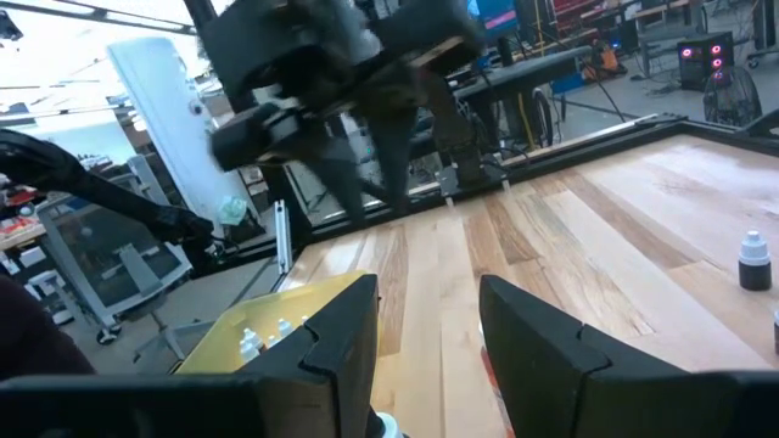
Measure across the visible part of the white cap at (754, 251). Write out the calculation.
Real span: about 2.7 cm
Edge pixels: (754, 231), (754, 265)
Span in pixels = 265 - 231 = 34 px
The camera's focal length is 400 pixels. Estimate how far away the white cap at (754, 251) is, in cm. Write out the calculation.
Distance from the camera = focal length * real span / span in pixels = 400 * 2.7 / 34 = 31.8 cm
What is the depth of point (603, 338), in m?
0.067
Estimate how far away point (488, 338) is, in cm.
9.6
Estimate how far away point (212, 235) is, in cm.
83.2
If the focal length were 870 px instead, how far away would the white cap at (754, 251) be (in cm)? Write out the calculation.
Distance from the camera = focal length * real span / span in pixels = 870 * 2.7 / 34 = 69.1 cm
